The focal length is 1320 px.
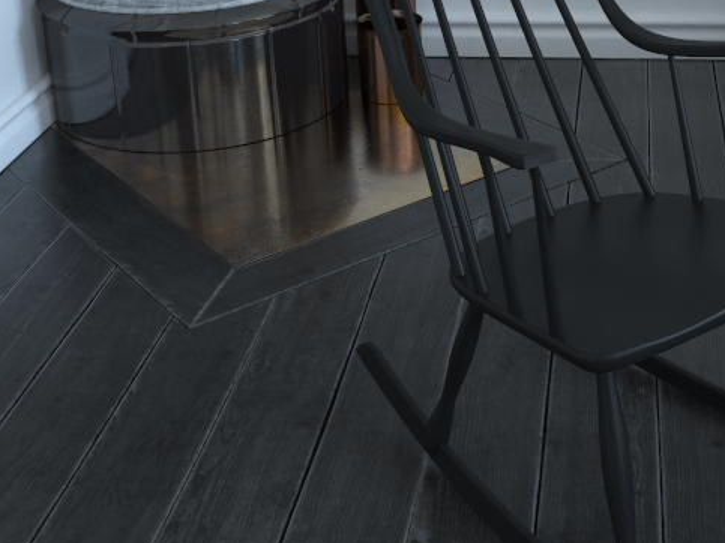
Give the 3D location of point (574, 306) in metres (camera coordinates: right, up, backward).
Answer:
(0.27, -0.04, -1.69)

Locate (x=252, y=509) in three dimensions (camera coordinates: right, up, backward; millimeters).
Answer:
(-153, -328, -1996)

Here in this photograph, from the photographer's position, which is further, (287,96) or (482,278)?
(287,96)

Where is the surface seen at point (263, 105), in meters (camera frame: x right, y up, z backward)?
(-0.23, 0.39, -3.12)

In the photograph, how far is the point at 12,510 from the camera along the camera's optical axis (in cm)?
204

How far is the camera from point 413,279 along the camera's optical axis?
2537mm

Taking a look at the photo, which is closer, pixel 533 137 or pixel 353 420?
pixel 353 420

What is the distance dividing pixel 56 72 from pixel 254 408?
4.43 feet

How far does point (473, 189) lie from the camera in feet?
9.39

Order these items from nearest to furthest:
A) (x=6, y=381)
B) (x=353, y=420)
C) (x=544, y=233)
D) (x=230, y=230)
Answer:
(x=544, y=233)
(x=353, y=420)
(x=6, y=381)
(x=230, y=230)

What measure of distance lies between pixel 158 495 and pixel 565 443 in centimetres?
60

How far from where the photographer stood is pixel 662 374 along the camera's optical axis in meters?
2.18

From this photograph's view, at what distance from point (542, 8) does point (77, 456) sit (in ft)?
6.29

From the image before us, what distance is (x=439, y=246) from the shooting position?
8.68 ft

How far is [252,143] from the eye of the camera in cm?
315

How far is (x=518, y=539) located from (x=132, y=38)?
1.62 metres

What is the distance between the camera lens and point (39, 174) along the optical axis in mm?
3074

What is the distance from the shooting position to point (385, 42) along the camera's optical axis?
1789 millimetres

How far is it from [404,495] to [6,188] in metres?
1.43

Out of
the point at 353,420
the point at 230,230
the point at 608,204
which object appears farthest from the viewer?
the point at 230,230

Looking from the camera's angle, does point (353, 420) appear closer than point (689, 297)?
No

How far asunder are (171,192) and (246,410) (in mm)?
858

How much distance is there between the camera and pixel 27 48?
321 cm
